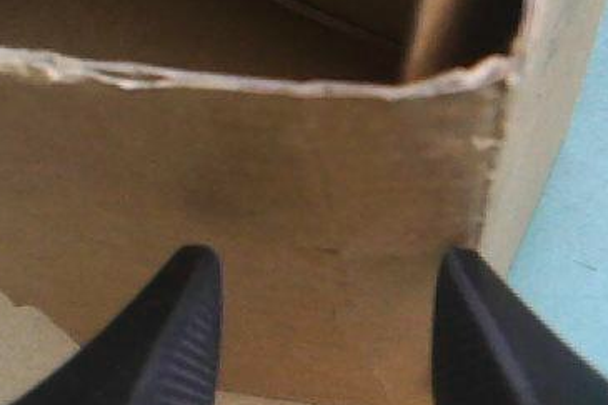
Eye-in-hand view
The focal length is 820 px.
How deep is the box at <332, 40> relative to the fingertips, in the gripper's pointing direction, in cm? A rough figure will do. 18
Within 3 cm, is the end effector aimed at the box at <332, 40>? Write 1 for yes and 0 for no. 1
